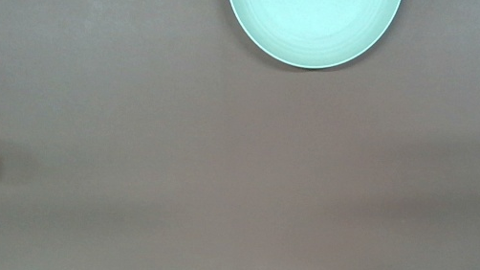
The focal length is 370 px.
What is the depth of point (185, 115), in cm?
53.2
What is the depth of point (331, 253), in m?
0.61
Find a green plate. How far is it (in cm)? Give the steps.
Position in the image: (314, 5)
Endpoints: (232, 11), (397, 11)
Span in the image = 397 - 232 = 165 px
True span ≈ 20.9 cm
Depth = focal length · true span / span in the image = 370 · 20.9 / 165 = 46.9 cm
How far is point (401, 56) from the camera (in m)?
0.51
